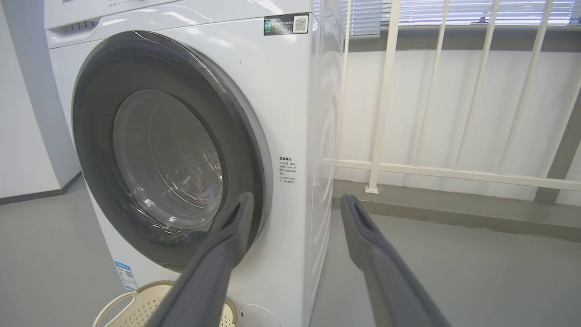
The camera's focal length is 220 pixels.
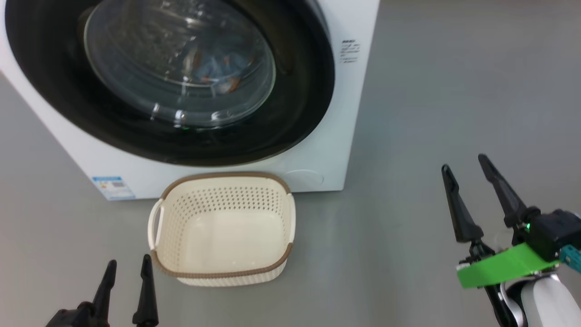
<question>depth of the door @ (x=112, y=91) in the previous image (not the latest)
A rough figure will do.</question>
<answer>404 millimetres.</answer>
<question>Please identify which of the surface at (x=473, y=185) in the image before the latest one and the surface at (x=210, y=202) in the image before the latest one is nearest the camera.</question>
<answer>The surface at (x=210, y=202) in the image before the latest one.</answer>
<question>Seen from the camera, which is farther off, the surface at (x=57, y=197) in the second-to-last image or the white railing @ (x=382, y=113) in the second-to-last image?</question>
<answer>The surface at (x=57, y=197) in the second-to-last image.</answer>
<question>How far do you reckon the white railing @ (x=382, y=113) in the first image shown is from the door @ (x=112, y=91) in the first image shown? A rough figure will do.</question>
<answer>985 millimetres.</answer>
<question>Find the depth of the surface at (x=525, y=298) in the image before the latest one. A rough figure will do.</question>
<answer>642 millimetres.</answer>
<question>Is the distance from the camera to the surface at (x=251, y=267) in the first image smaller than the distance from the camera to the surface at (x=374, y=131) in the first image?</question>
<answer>Yes.</answer>
